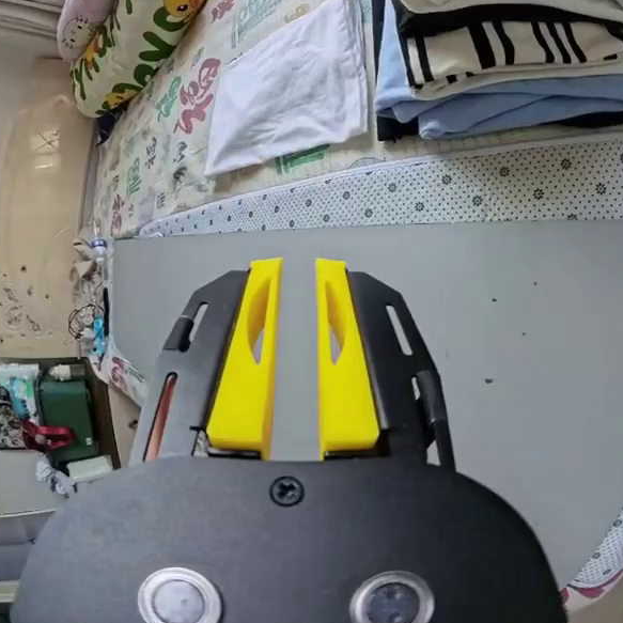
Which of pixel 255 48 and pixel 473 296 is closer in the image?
pixel 473 296

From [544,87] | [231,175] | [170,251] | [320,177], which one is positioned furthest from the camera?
[170,251]

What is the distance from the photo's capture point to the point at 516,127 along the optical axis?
30.1cm

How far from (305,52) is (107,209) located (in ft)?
5.56

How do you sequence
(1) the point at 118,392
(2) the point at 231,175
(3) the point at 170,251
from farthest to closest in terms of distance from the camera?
(1) the point at 118,392, (3) the point at 170,251, (2) the point at 231,175

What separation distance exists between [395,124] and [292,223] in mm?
270

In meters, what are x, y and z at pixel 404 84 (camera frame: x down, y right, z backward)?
(-0.318, 0.141, -0.342)

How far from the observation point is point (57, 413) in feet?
5.67

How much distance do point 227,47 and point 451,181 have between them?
0.86 m

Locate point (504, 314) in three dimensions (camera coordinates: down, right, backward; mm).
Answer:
(13, 252, -352)

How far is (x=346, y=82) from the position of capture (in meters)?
0.44

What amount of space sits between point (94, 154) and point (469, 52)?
2.78 m

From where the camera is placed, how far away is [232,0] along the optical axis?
2.211 feet

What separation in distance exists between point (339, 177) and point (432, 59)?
0.853ft

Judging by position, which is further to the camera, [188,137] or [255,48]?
[188,137]

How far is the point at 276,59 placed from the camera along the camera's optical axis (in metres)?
0.51

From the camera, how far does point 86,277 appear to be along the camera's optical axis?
165.0cm

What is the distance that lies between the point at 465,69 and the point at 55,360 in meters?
2.92

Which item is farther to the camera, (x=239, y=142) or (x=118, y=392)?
(x=118, y=392)

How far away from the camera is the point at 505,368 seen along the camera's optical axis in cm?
35.7

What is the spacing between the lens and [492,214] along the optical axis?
13.60 inches

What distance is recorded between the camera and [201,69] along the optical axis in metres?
0.79

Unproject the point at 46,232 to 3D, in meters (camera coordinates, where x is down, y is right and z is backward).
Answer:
(-0.538, -2.141, -1.793)
